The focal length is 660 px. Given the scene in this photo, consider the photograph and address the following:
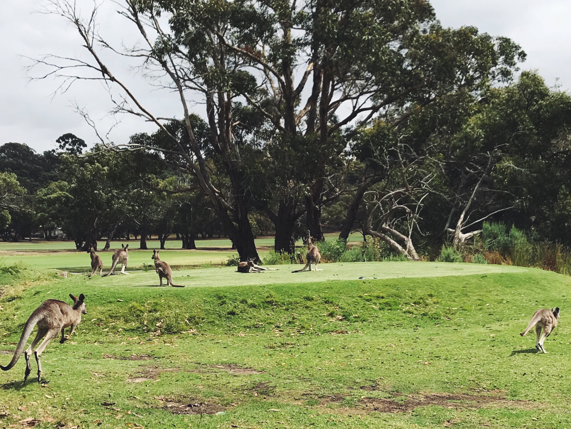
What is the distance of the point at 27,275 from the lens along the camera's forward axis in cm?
1815

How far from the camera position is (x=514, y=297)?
1485 cm

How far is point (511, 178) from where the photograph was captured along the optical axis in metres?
28.6

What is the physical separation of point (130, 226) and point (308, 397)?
44742 mm

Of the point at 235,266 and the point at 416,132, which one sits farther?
the point at 416,132

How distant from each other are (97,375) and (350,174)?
85.8ft

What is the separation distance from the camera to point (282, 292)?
14.1 m

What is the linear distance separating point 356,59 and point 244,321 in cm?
1451

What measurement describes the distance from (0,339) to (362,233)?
58.6 feet

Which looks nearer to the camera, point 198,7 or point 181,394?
point 181,394

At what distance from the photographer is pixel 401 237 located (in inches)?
1065

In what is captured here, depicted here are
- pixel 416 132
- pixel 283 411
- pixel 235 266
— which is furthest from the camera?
pixel 416 132

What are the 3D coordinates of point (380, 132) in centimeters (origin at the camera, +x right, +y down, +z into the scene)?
(400, -343, 2749)

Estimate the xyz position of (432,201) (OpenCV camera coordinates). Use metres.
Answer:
(6.96, -0.62, 31.03)

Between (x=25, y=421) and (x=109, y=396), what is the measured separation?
1252 millimetres

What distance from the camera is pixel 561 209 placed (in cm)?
2629

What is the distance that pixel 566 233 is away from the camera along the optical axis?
26336 millimetres

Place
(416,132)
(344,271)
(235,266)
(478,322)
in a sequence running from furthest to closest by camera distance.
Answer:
(416,132), (235,266), (344,271), (478,322)

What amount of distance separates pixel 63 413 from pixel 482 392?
5.02 m

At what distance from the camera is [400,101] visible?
2952cm

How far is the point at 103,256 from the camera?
36.9m

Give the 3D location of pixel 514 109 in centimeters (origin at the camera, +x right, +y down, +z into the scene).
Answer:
(1035, -472, 2948)
